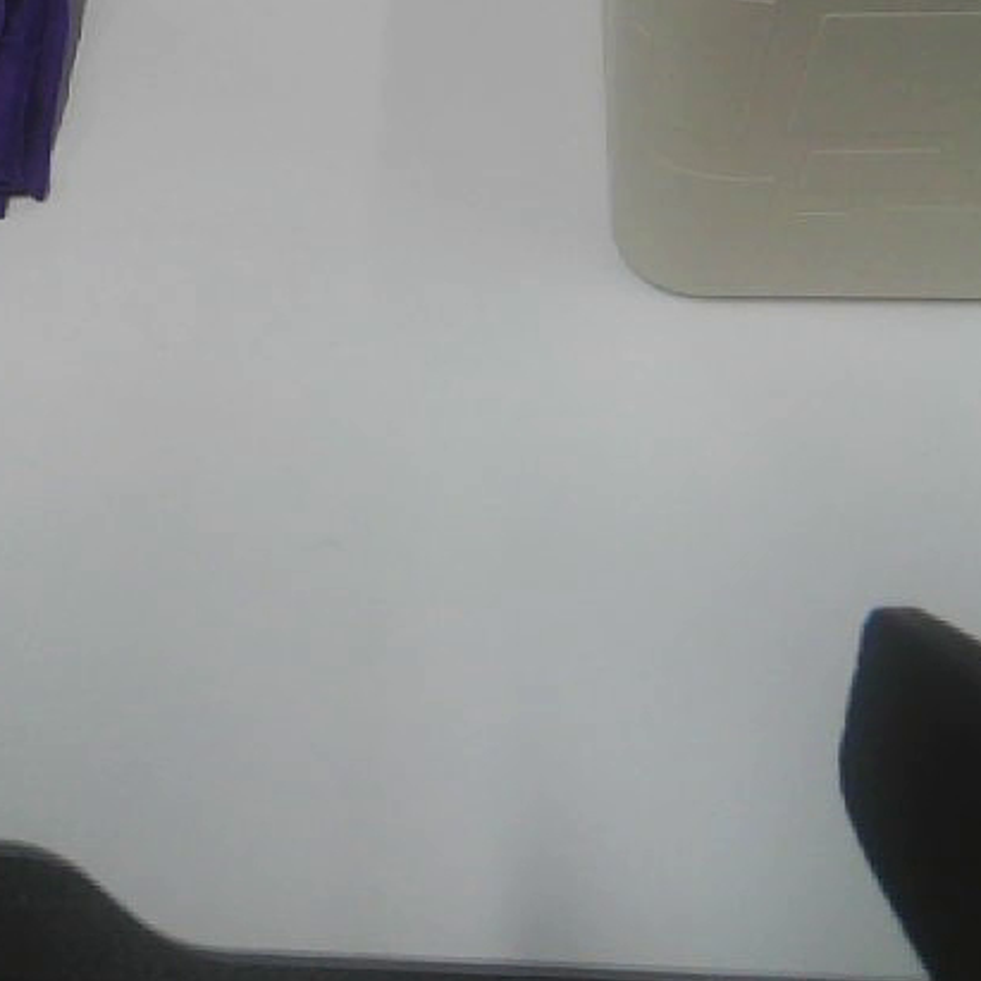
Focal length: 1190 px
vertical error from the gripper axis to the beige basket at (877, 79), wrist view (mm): up 35
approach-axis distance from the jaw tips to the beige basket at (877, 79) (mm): 235
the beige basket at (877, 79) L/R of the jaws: right
